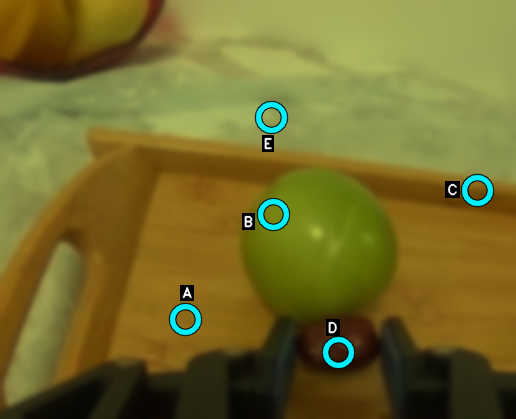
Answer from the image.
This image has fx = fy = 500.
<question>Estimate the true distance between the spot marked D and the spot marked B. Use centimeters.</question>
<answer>5.8</answer>
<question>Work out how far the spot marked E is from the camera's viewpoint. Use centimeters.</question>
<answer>35.9</answer>
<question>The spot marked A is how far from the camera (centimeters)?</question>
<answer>19.7</answer>
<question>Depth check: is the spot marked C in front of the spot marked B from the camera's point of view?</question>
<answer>no</answer>
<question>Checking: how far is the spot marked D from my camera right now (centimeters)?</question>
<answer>13.8</answer>
